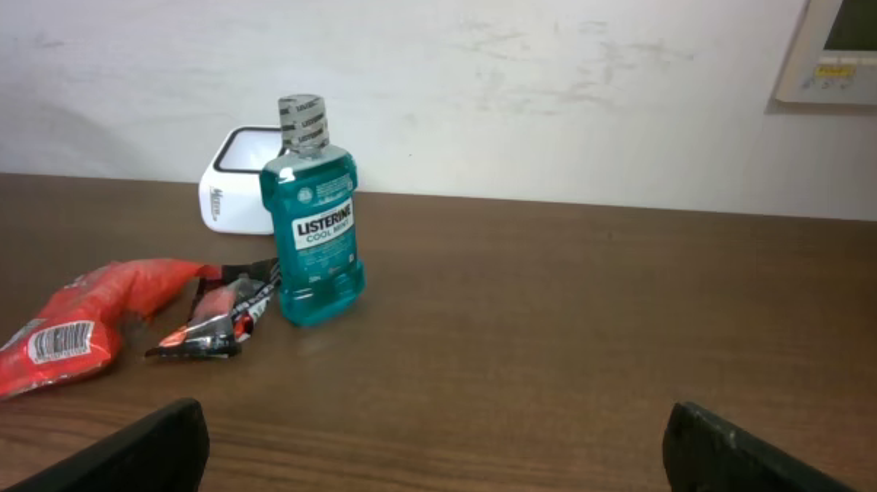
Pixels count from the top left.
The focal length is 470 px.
From the end effector fingertips to the red snack packet at x=66, y=345 it is 0.303 meters.
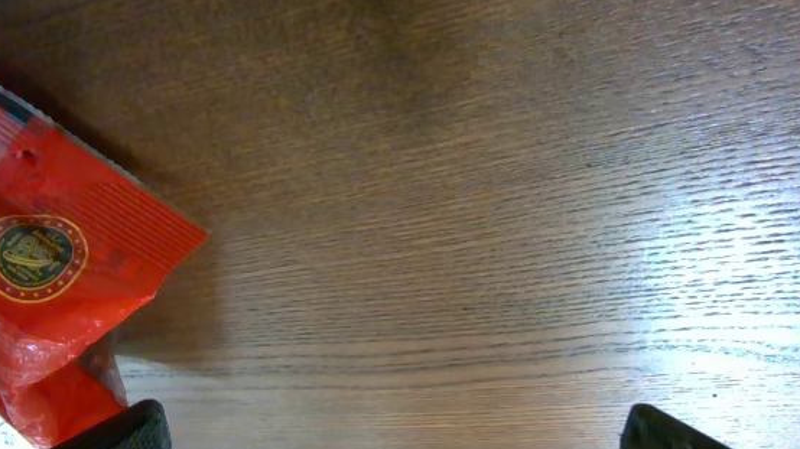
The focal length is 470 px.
From the end effector fingertips to the red snack packet it is 0.126 meters.
